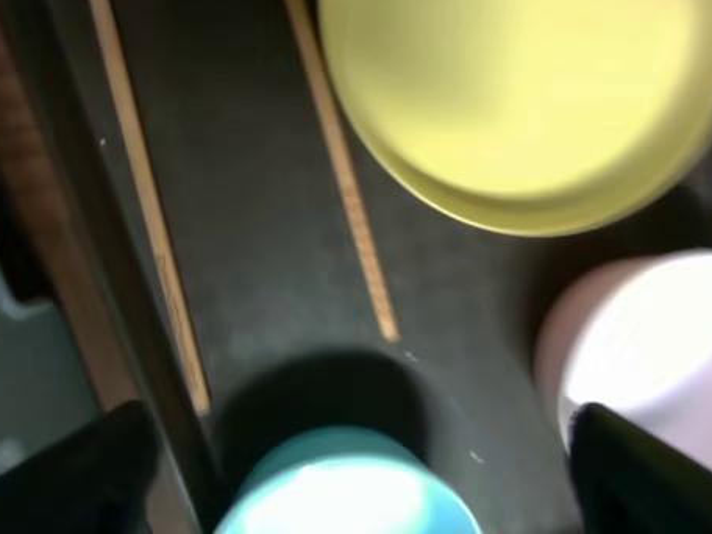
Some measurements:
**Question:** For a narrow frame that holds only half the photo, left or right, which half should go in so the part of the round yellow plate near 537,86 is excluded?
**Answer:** Left.

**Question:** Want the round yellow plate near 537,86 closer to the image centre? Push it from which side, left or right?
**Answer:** Right.

